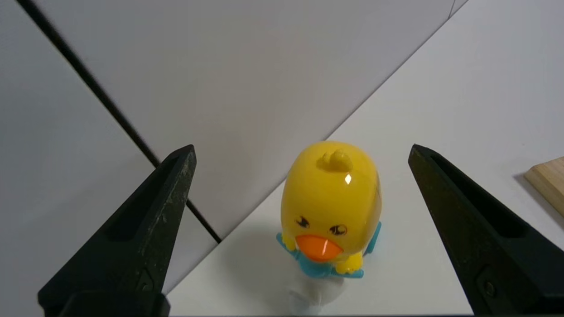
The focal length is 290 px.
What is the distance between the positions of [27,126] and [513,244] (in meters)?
0.158

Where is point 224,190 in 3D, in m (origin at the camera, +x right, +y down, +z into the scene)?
(-0.042, 0.023, 0.213)

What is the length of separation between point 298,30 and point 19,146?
154mm

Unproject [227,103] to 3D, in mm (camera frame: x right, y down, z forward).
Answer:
(-32, -33, 172)

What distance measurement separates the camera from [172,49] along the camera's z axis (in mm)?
131

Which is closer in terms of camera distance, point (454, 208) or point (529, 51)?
point (454, 208)

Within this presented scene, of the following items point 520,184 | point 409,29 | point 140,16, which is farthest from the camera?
point 409,29

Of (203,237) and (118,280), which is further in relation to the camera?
(203,237)

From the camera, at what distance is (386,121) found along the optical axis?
295mm

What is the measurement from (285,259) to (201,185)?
90mm

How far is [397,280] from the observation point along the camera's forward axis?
0.209m

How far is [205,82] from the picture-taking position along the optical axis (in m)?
0.153

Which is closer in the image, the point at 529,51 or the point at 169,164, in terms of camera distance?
the point at 169,164

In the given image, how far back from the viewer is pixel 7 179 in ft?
0.356

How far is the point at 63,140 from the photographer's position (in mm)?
116

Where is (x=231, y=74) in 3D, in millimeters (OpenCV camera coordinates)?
(-28, -47, 163)

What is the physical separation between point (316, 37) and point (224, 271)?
0.615 feet

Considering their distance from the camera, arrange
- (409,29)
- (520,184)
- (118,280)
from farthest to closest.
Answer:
1. (409,29)
2. (520,184)
3. (118,280)

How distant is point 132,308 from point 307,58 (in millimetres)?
186

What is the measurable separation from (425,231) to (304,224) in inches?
5.52

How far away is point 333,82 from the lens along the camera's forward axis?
0.811 feet

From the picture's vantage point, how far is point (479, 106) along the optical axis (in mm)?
290

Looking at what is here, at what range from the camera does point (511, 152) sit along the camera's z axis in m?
0.256
